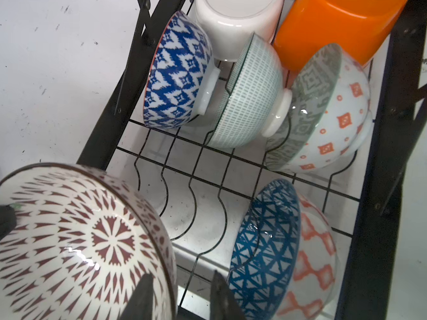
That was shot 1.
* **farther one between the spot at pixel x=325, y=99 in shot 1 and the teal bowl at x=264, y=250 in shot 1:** the teal bowl at x=264, y=250 in shot 1
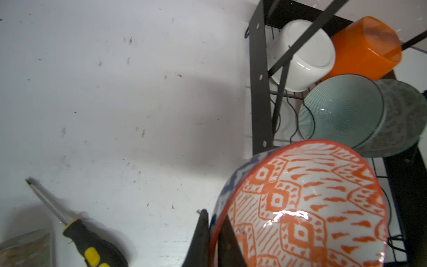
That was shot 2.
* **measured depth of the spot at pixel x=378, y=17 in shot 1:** 0.216 meters
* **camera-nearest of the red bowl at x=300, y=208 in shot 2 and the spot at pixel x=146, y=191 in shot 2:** the red bowl at x=300, y=208 in shot 2
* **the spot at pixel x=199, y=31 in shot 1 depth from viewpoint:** 0.204 meters
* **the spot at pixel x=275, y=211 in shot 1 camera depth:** 0.233 meters
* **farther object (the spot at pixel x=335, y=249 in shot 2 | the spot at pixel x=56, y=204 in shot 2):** the spot at pixel x=56, y=204 in shot 2
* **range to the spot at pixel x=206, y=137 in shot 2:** 0.243 meters
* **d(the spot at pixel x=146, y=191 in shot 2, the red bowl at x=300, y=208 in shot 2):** 0.182 meters
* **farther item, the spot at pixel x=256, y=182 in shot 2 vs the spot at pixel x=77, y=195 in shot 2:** the spot at pixel x=77, y=195 in shot 2
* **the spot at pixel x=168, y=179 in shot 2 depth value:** 0.215 meters
